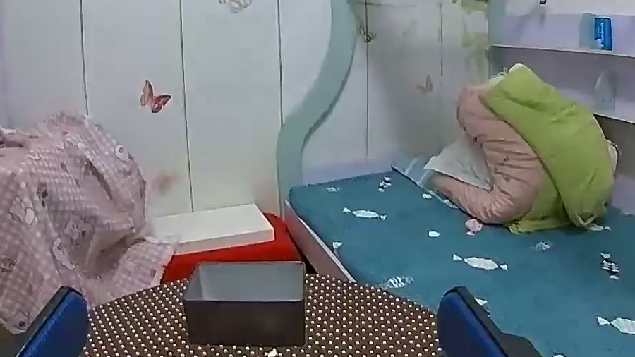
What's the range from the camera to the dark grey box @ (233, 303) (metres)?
The dark grey box @ (233, 303) sits about 0.484 m away.

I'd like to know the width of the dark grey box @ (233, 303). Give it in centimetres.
I'd say 14.0 cm.

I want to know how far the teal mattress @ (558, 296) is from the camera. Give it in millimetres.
That's 916 mm.

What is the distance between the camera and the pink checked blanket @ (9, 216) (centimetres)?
Close to 91.9 cm.

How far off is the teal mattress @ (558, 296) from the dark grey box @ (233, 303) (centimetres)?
Best guess: 93.6 cm.

